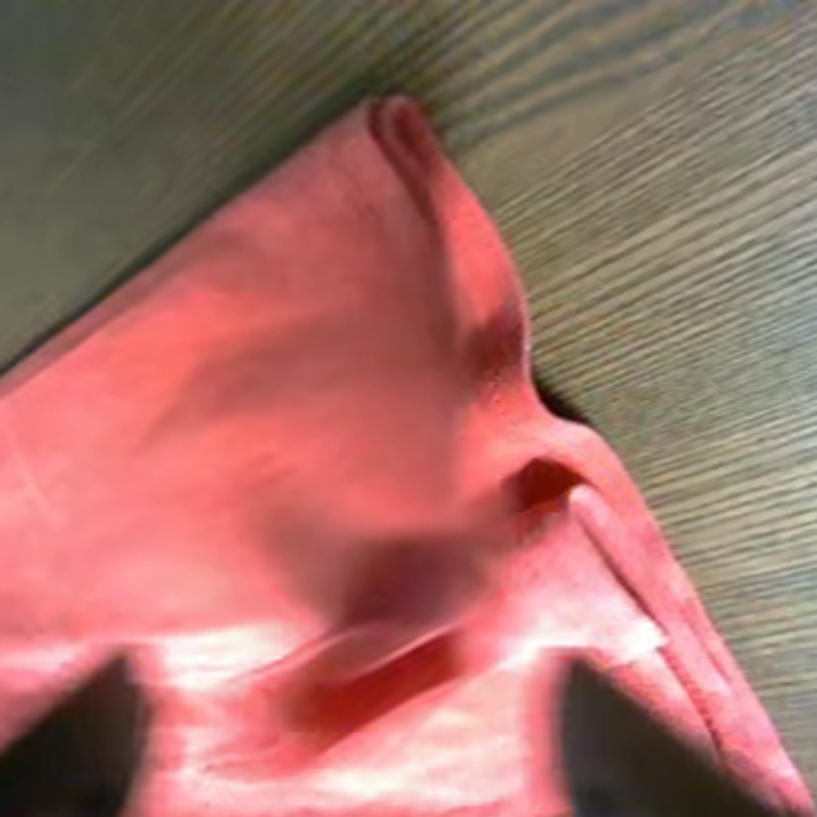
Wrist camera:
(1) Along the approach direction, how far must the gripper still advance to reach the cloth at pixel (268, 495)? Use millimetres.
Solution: 111 mm.
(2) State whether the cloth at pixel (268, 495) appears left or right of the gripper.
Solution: Left.
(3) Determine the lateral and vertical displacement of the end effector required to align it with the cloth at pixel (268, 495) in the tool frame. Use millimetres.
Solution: 23 mm left, 39 mm down.
